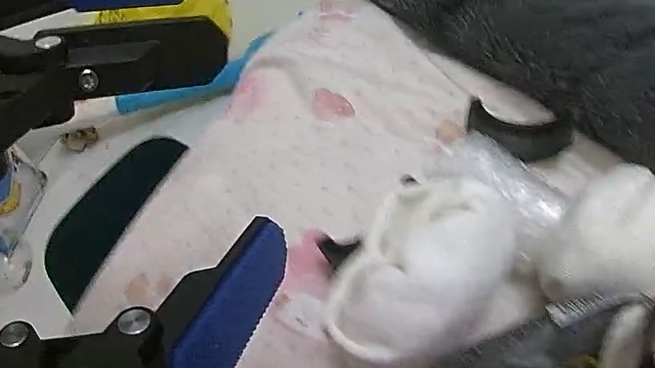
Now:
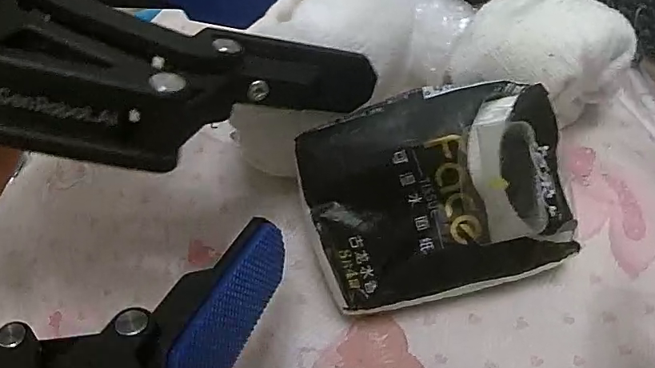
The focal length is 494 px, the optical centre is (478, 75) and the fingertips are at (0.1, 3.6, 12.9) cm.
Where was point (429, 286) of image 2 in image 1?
out of view
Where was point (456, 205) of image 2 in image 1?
out of view
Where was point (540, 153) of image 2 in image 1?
out of view
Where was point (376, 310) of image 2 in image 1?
out of view
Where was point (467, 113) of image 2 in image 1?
[599, 337]
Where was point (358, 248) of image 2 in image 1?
out of view
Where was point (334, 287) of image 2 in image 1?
out of view
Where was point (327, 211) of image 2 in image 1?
out of view
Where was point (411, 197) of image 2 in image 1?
out of view
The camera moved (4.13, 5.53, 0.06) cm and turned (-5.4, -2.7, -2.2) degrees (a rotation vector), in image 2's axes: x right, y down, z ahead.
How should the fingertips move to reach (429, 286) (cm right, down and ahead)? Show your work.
In image 1: out of view, so can't triangulate
Estimated depth ~ 12.5 cm
Right of the camera ~ -1.3 cm
Down from the camera ~ 5.7 cm
Offset = (right, down, depth) - fingertips = (-1.3, 5.7, 12.5) - (0.1, 3.6, 12.9) = (-1.4, 2.1, -0.4) cm
Between the fingers? no
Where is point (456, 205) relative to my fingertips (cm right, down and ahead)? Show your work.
In image 1: out of view, so can't triangulate
Estimated depth ~ 12.8 cm
Right of the camera = (x - centre x) * depth / focal length = (456 - 478) * 12.8 / 494 = -0.6 cm
Down from the camera = (y - centre y) * depth / focal length = (205 - 75) * 12.8 / 494 = 3.4 cm
Offset = (right, down, depth) - fingertips = (-0.6, 3.4, 12.8) - (0.1, 3.6, 12.9) = (-0.7, -0.2, -0.1) cm
Between the fingers? yes
